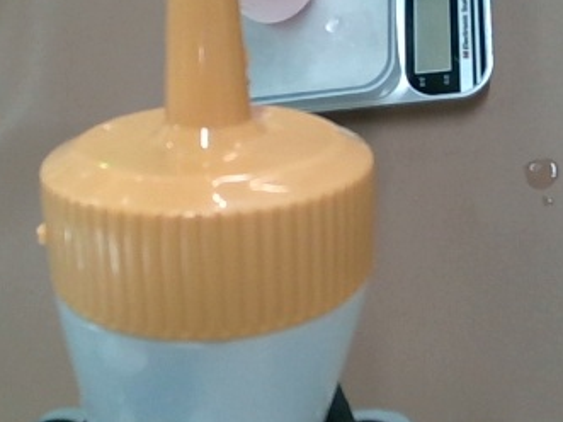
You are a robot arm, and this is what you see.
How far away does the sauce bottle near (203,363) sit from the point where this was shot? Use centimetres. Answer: Looks like 8.6 centimetres.
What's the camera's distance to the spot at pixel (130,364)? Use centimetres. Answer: 8.8 centimetres from the camera.
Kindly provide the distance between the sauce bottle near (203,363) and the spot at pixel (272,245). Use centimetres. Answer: Close to 1.8 centimetres.
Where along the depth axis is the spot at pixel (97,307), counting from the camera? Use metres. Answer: That's 0.084 metres.
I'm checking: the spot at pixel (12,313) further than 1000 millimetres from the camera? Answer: No
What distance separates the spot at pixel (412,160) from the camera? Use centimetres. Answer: It's roughly 40.5 centimetres from the lens.
